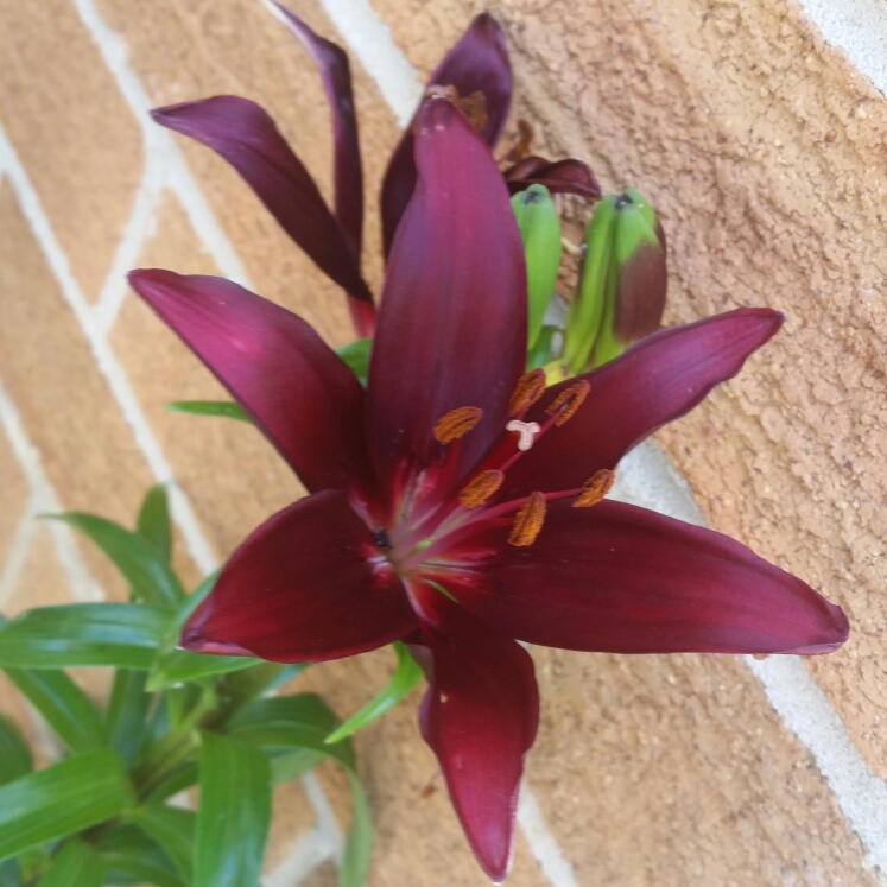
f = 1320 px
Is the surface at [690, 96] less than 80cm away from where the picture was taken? Yes.
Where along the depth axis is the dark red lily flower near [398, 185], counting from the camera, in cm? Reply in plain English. The range from the camera to the dark red lily flower near [398, 185] is 32.2cm.
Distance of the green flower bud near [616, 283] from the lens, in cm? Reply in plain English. From the lens, the green flower bud near [616, 283] is about 30.6cm away.
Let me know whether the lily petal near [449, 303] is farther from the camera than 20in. No.
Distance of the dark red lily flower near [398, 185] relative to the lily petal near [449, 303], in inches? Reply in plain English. The vector from the lily petal near [449, 303] to the dark red lily flower near [398, 185] has a length of 1.9in.
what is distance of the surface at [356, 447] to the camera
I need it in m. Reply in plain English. The surface at [356, 447] has a depth from the camera of 0.298m.
